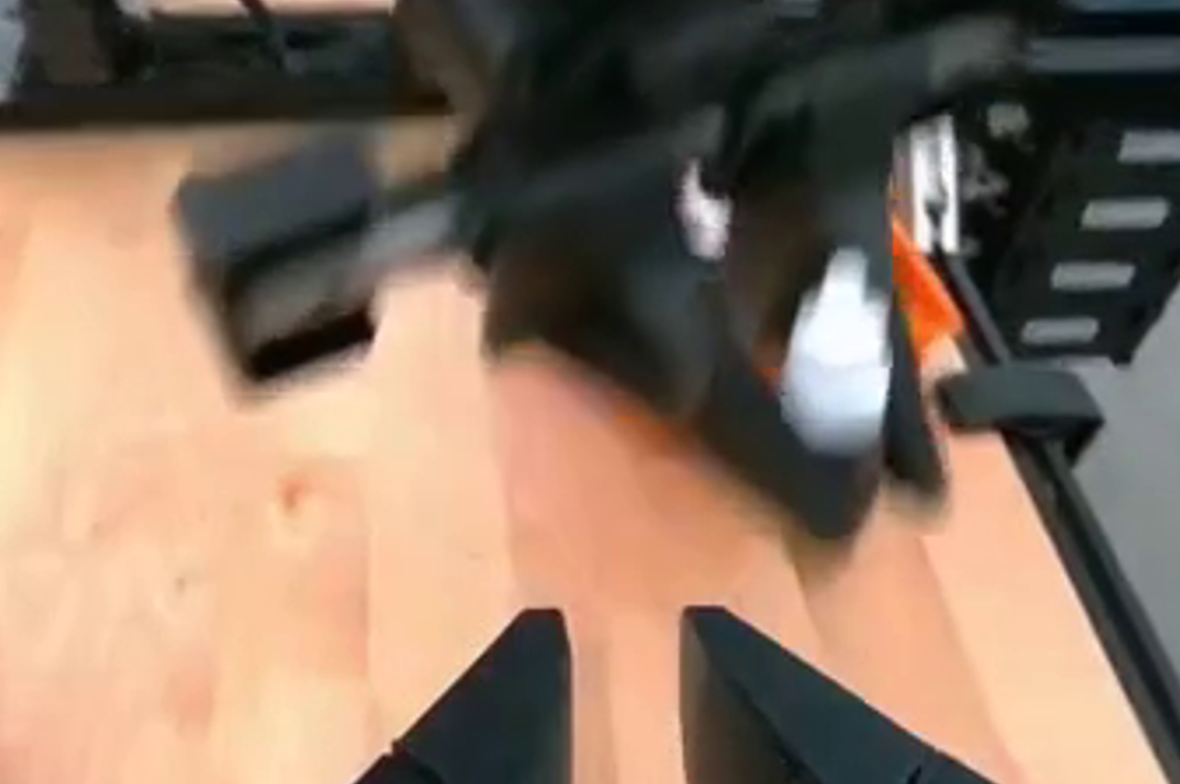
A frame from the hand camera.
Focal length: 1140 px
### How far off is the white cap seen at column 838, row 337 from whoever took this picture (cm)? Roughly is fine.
20 cm.

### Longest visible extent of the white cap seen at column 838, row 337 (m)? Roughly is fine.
0.04 m.

